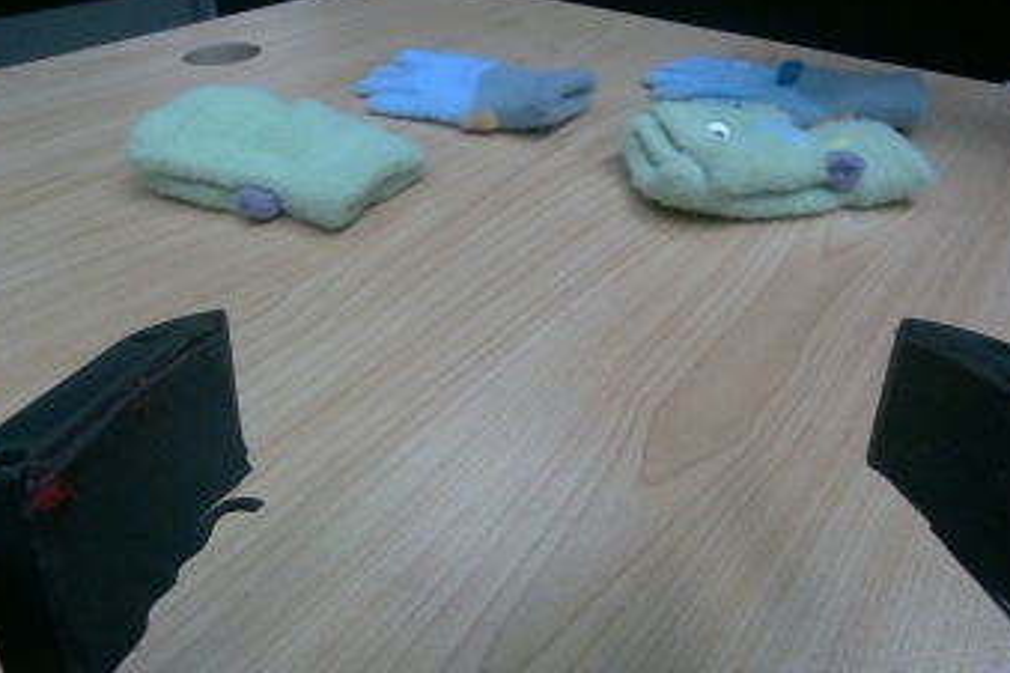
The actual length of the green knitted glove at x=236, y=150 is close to 11.0 cm.
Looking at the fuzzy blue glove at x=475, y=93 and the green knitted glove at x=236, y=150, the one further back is the fuzzy blue glove.
